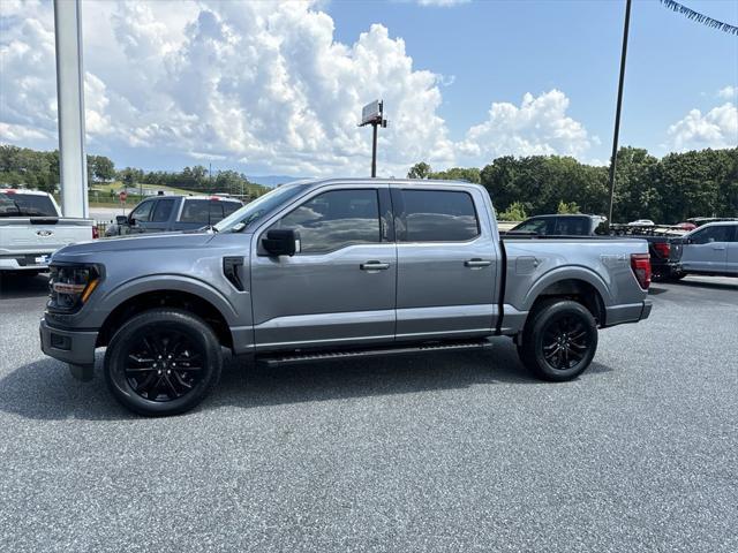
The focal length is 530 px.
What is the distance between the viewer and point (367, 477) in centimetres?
323

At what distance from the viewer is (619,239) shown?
5.61m

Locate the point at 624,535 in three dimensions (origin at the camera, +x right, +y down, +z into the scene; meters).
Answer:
(1.31, 1.32, 2.71)

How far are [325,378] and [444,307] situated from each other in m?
1.35

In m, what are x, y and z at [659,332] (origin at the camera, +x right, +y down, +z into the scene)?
(4.16, 0.80, 7.59)

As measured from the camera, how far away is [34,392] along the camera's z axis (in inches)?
178

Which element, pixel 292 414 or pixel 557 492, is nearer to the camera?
pixel 557 492

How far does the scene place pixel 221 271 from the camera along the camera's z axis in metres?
4.14

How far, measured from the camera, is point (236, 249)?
165 inches

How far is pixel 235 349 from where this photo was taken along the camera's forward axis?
4254 millimetres

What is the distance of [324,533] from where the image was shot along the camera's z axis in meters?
2.67

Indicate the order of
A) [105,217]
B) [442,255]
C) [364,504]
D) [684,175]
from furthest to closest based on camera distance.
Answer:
1. [684,175]
2. [105,217]
3. [442,255]
4. [364,504]

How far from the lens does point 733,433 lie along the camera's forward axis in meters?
4.02

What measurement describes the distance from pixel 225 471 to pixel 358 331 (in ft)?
5.45

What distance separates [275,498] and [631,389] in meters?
3.61

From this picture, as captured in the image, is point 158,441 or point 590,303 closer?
point 158,441

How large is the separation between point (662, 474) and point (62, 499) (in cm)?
357

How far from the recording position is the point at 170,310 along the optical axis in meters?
4.10

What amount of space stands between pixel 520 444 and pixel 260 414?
1.99 meters

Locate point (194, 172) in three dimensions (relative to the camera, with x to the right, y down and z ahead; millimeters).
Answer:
(-26397, -15768, 79938)

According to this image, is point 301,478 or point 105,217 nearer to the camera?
point 301,478

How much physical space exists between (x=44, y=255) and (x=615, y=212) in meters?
74.4

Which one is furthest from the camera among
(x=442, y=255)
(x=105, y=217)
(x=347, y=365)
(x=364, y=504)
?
(x=105, y=217)
